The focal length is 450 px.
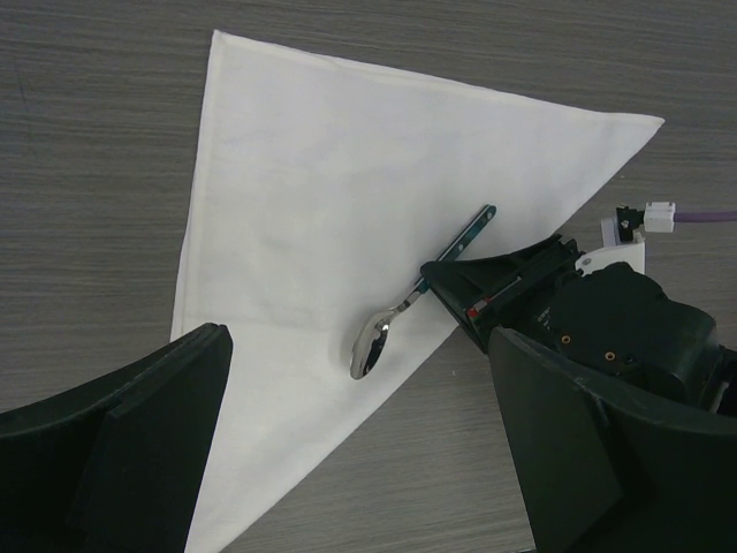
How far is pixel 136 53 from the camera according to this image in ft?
1.230

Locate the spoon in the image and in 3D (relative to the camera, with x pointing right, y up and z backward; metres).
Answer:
[369, 346], at (0.000, -0.058, -0.389)

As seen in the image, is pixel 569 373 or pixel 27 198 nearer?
pixel 569 373

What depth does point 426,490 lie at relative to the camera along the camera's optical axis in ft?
1.345

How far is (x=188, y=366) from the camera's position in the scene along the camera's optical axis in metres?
0.113

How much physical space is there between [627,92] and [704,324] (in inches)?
15.82

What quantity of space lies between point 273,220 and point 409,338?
0.528ft

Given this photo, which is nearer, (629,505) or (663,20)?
(629,505)

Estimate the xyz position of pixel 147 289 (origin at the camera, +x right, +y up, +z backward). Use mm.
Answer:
(-179, -9, -363)

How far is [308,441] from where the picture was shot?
1.265 feet

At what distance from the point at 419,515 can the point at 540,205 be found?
322 mm

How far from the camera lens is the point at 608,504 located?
78 mm

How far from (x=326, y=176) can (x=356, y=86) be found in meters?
0.092

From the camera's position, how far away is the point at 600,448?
8.0 cm

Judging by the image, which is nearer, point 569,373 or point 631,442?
point 631,442

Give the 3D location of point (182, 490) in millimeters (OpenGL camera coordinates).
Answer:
(-46, -52, -110)

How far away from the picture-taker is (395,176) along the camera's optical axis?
424 mm

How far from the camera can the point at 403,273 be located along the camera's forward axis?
0.419 metres
